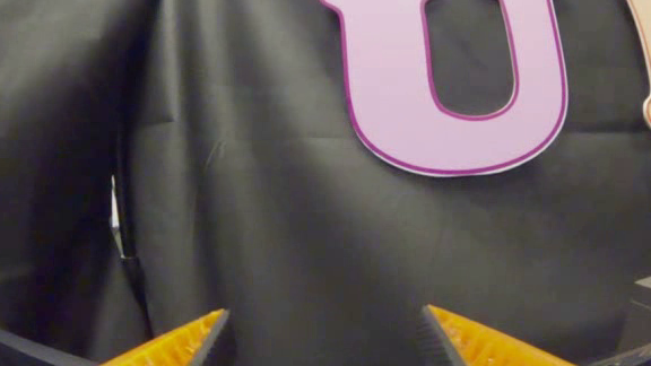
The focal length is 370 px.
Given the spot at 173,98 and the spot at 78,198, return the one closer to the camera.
the spot at 78,198
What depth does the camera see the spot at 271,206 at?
approximately 18.1 in
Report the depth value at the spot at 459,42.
approximately 15.3 in
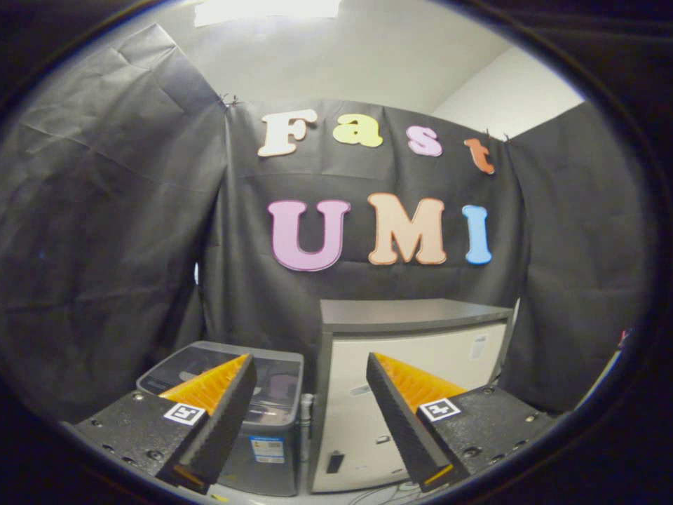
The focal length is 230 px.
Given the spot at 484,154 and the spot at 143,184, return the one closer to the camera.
the spot at 143,184
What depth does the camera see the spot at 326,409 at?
approximately 11.7 in
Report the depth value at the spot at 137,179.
approximately 16.7 in
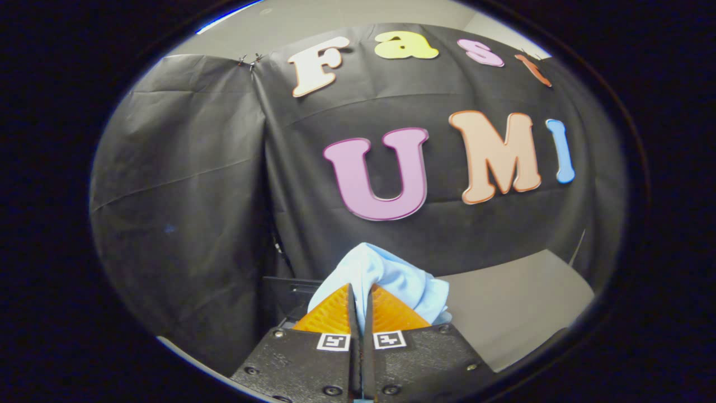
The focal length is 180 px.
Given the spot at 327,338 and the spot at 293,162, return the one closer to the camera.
the spot at 327,338
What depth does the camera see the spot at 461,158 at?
approximately 17.5 in
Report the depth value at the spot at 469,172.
approximately 17.5 in
